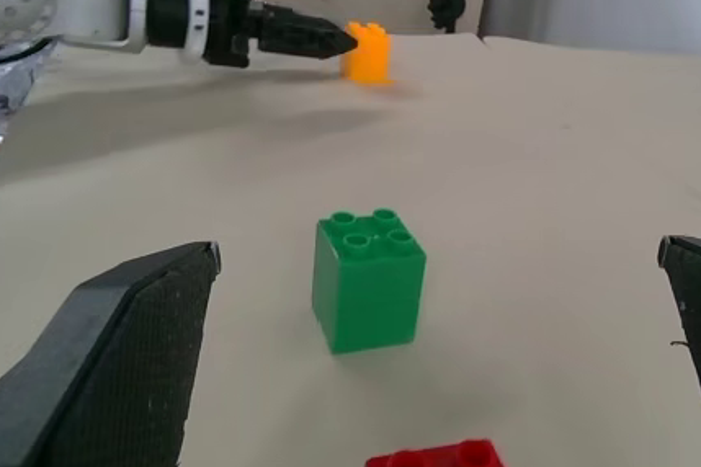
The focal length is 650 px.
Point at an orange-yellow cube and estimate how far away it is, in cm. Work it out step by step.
Pixel: (366, 64)
Edge pixels: (366, 26), (366, 84)
Size in the image = 84 − 26 = 58 px
Actual size ≈ 4.4 cm
Depth = focal length × actual size ÷ size in the image = 650 × 4.4 ÷ 58 = 49.3 cm
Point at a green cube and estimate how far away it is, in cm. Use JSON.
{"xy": [370, 263], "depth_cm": 21.9}
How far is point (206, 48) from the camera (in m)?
0.435
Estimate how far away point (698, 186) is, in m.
0.410
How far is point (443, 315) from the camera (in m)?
0.258
